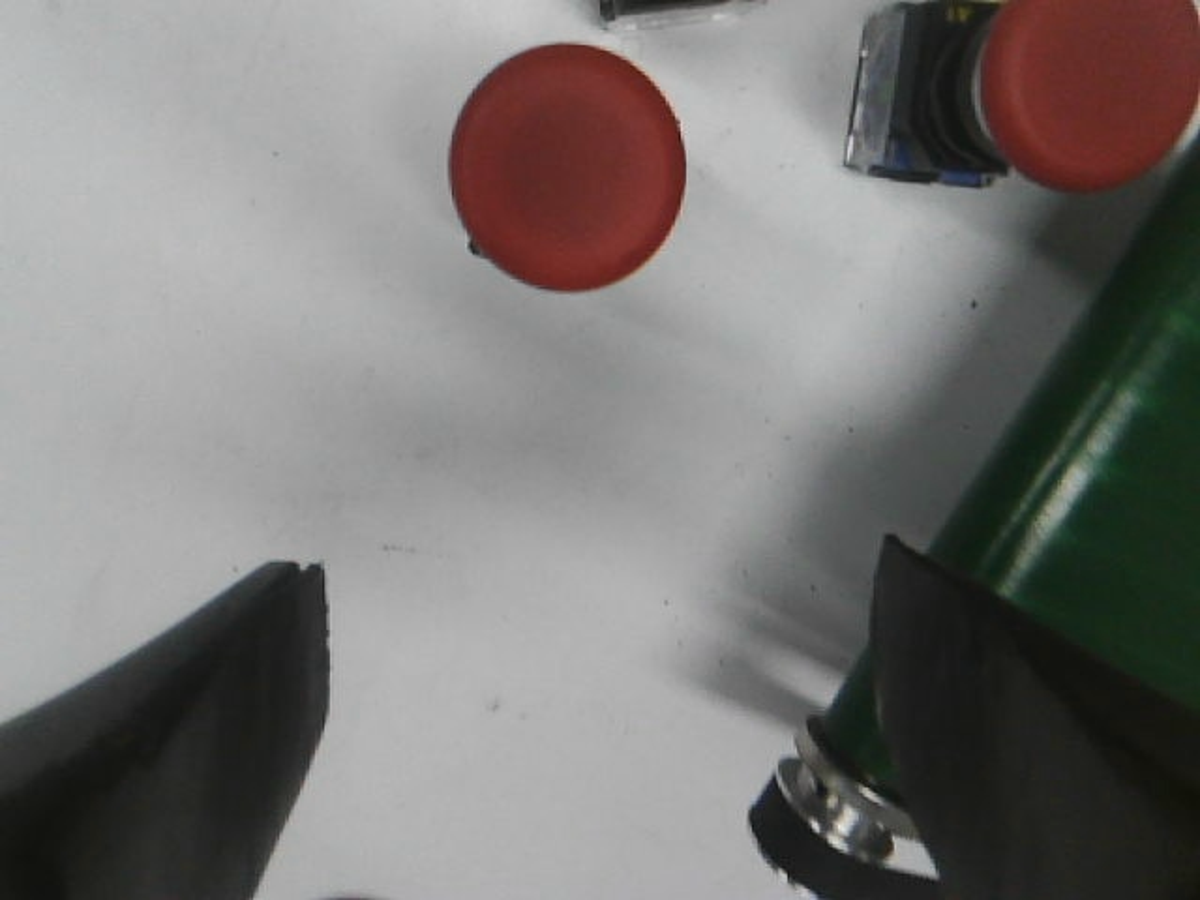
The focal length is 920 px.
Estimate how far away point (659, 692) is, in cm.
25.6
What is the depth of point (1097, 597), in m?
0.182
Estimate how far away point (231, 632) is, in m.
0.089
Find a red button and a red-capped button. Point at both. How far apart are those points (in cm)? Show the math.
Red button: at (569, 173), depth ~ 14.8 cm
Red-capped button: at (1090, 85), depth ~ 15.3 cm
Offset in the image plane ~ 8.7 cm
Depth offset = 15.3 - 14.8 = 0.5 cm
Distance = sqrt(offset in the image plane**2 + depth offset**2) = sqrt(8.7**2 + 0.5**2) = 8.7 cm
